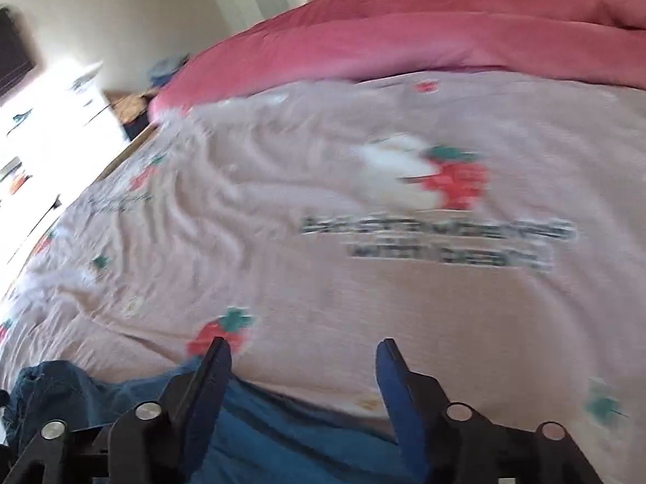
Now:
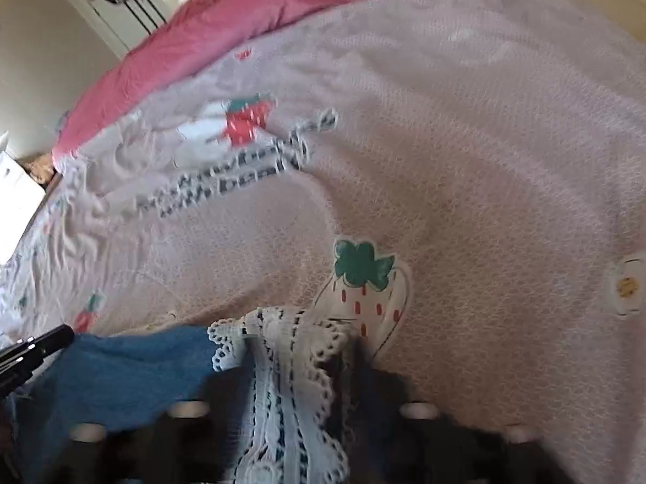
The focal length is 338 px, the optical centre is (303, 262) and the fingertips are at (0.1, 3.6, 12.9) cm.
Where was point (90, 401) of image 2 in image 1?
out of view
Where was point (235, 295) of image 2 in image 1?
[483, 402]
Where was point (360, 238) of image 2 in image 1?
[624, 392]
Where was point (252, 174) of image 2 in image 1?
[476, 254]
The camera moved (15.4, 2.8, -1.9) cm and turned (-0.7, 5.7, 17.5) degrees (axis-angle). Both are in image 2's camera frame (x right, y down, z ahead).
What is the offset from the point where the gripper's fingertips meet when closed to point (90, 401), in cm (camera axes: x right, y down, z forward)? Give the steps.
Match in image 1: out of view, so can't triangulate
Estimated depth ≈ 20.3 cm
Right of the camera ≈ -16.2 cm
Down from the camera ≈ 10.5 cm
Offset = (right, down, depth) - fingertips = (-16.2, 10.5, 20.3) - (0.1, 3.6, 12.9) = (-16.3, 6.9, 7.4) cm
Would closing now pinch that exact spot? no
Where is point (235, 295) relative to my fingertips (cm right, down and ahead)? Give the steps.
Match in image 1: (483, 402)
Lens distortion: too large to triangulate
Estimated depth ≈ 20.6 cm
Right of the camera = (x - centre x) * depth / focal length = (235 - 303) * 20.6 / 338 = -4.1 cm
Down from the camera = (y - centre y) * depth / focal length = (295 - 262) * 20.6 / 338 = 2.0 cm
Offset = (right, down, depth) - fingertips = (-4.1, 2.0, 20.6) - (0.1, 3.6, 12.9) = (-4.2, -1.6, 7.7) cm
Would closing now pinch that exact spot? no
